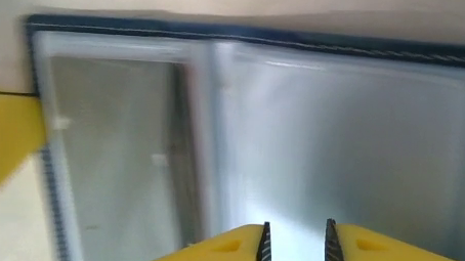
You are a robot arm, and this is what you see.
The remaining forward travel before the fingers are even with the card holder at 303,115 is 2.6 cm.
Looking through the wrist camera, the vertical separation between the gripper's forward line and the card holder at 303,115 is 2.0 cm up.
